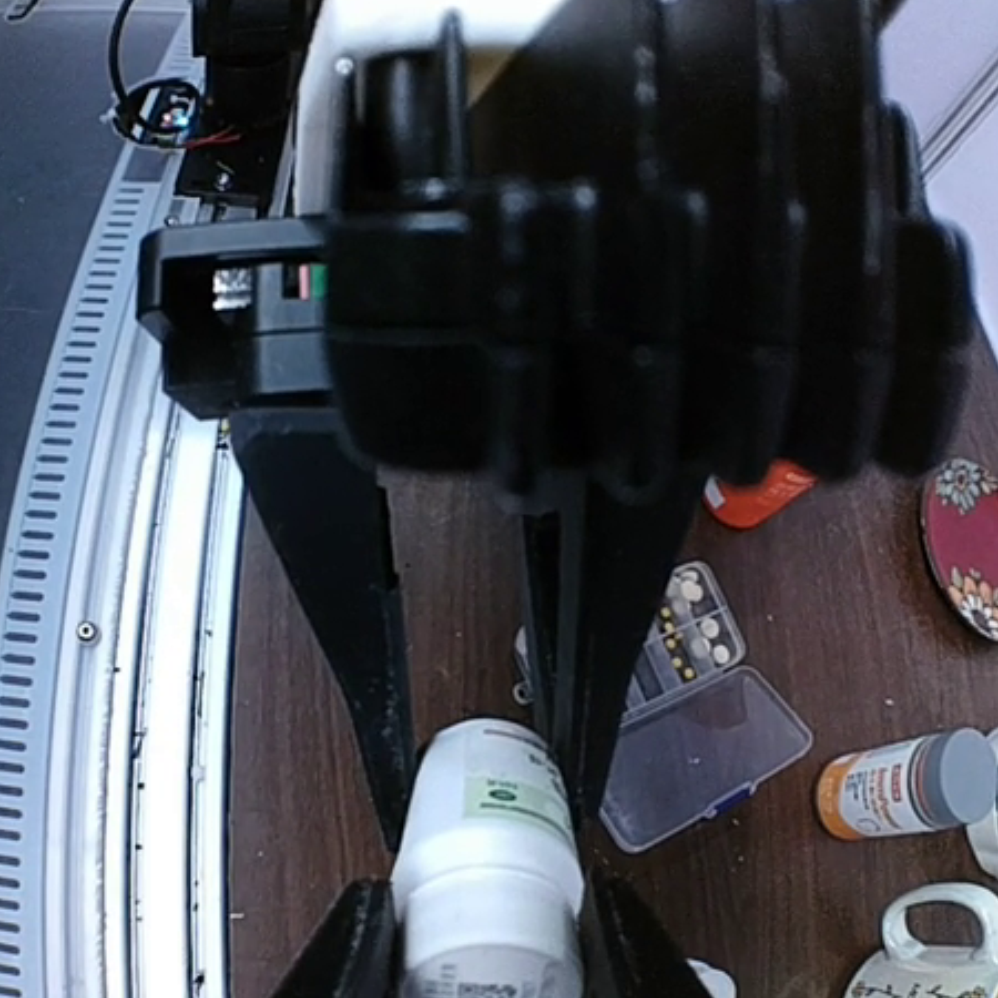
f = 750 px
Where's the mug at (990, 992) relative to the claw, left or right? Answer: Right.
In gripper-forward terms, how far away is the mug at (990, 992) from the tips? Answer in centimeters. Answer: Around 8 centimeters.
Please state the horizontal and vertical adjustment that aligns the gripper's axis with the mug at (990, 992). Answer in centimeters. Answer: Right: 25 centimeters, down: 24 centimeters.
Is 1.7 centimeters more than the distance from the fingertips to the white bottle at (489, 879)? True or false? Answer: True.
